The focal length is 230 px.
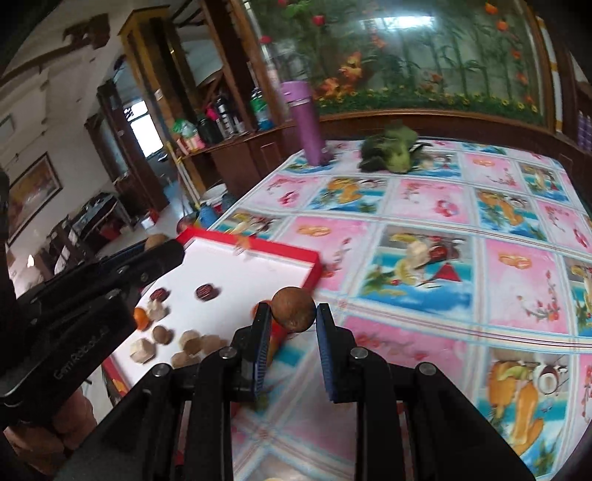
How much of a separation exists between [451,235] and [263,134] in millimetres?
1417

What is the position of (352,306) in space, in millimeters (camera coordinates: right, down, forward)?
(60, 57, 222)

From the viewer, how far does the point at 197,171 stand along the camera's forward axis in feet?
6.461

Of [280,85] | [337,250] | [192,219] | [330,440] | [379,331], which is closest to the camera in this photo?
[330,440]

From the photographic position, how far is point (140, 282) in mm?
97

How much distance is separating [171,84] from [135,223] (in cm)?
262.4

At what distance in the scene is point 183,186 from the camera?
2.047m

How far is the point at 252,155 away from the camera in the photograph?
145.8 centimetres

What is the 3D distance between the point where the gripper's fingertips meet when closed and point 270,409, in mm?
108

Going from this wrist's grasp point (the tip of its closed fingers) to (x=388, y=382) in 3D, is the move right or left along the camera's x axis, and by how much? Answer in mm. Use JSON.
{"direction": "right", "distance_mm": 29}

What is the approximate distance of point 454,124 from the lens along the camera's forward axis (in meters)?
0.830

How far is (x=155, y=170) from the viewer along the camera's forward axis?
3600 mm

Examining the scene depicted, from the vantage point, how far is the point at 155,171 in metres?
3.567

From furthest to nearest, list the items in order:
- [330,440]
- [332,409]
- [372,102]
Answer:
[372,102], [332,409], [330,440]

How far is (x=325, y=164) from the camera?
0.531 metres

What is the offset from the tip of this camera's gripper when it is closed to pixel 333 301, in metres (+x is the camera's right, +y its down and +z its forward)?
(0.042, 0.018, 0.105)

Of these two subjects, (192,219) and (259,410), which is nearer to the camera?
(259,410)

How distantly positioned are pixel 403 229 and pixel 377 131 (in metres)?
1.085

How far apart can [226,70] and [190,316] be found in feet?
5.510

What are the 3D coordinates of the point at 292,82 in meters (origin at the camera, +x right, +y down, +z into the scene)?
(-0.001, -0.376, 0.411)

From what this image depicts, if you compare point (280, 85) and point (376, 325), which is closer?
point (376, 325)

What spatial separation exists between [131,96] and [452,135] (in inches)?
231.64

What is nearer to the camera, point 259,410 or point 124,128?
point 259,410

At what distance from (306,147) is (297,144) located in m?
0.999

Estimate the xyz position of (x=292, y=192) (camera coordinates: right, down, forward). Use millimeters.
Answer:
(-1, -118, 459)

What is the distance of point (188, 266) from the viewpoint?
34.0 centimetres

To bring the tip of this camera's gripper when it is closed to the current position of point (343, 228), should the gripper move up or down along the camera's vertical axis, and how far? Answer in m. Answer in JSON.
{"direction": "up", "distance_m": 0.068}
